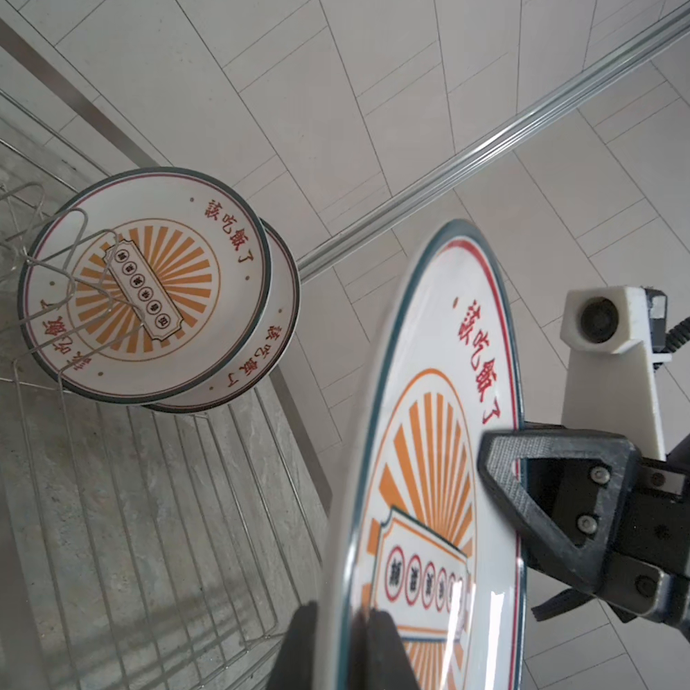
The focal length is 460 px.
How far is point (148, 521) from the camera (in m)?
0.362
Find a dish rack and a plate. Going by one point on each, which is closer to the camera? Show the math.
Dish rack: at (101, 552), depth ≈ 31.1 cm
Plate: at (161, 217), depth ≈ 36.4 cm
Comparison: 31.1 < 36.4
Closer: dish rack
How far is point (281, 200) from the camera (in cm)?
76.8
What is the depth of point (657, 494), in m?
0.210
